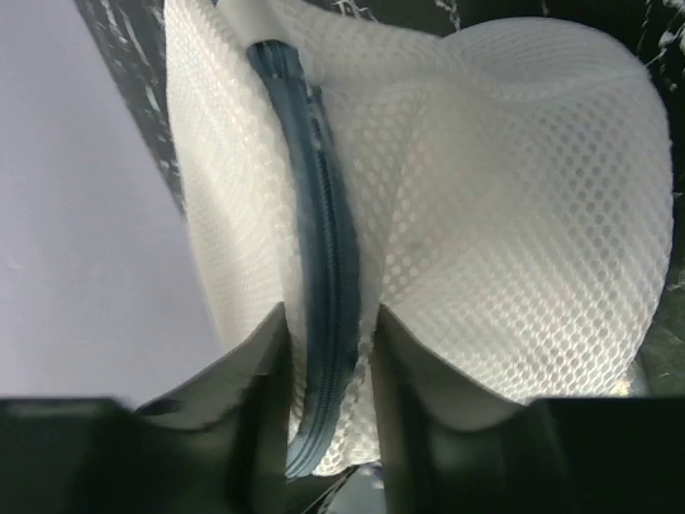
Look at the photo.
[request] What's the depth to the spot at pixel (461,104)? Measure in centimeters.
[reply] About 14.3 cm
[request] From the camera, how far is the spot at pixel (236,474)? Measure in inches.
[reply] About 2.4 in
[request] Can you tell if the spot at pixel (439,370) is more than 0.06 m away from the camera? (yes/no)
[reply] Yes
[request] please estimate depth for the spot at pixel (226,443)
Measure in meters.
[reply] About 0.058 m
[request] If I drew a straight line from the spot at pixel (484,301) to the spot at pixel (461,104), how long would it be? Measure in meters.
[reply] About 0.059 m
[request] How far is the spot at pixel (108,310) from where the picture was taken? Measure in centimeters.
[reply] About 67.5 cm
